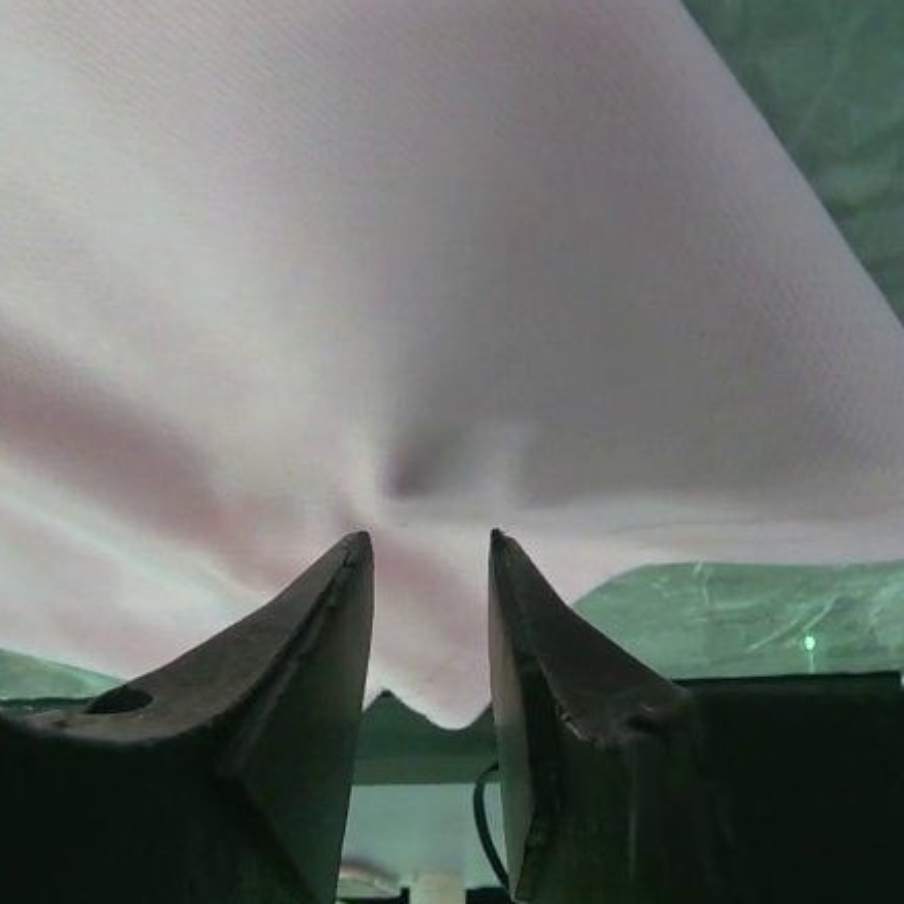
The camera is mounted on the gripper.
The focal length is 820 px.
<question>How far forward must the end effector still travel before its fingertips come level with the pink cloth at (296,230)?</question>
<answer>about 0.6 inches</answer>
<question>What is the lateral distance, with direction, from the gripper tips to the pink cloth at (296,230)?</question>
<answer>0.7 inches left</answer>
